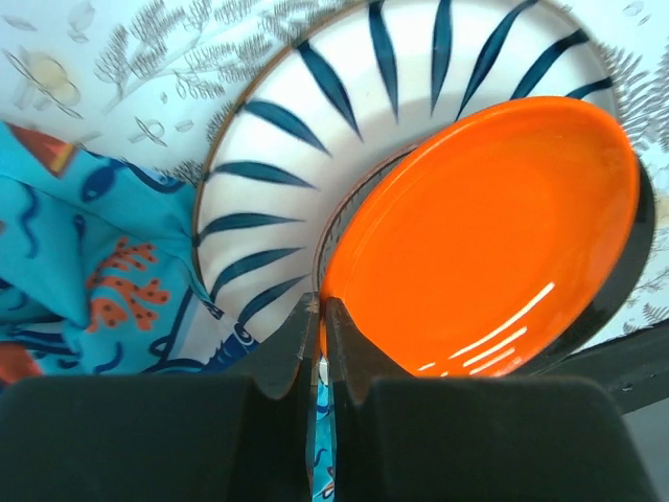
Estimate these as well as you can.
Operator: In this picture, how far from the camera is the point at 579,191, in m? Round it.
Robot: 0.17
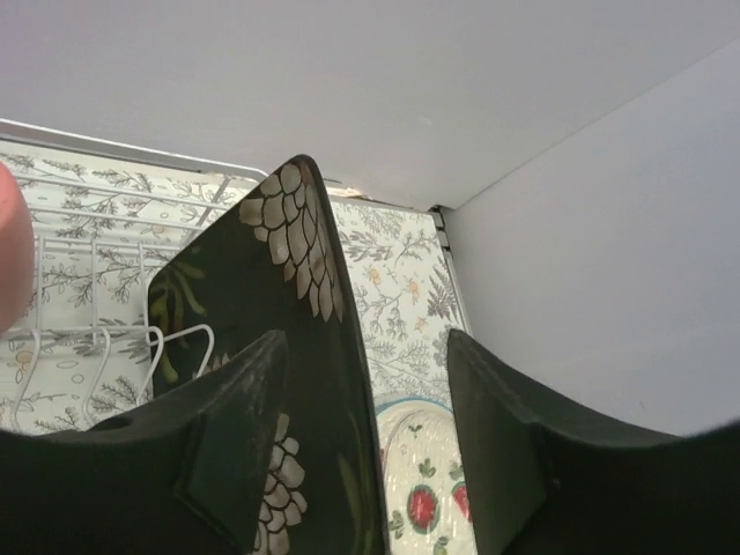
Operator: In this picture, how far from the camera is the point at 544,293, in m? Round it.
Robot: 0.54
